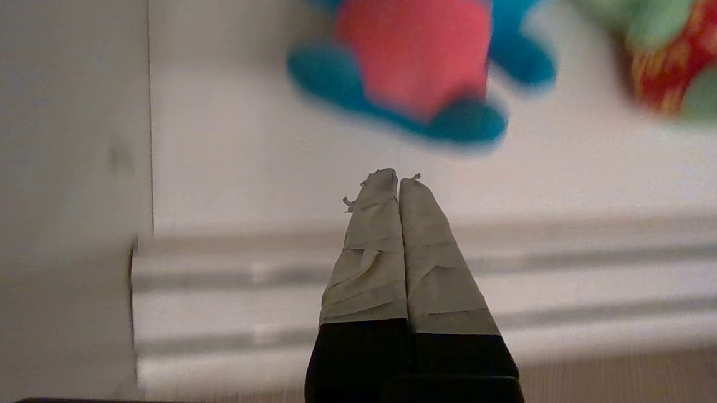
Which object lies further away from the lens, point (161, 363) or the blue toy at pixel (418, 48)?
point (161, 363)

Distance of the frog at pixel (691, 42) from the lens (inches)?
9.4 in

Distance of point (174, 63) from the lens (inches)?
9.2 in

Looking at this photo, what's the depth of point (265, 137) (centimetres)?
24.4 cm

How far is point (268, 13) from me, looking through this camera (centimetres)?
24.2 cm

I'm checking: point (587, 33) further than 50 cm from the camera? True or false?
false

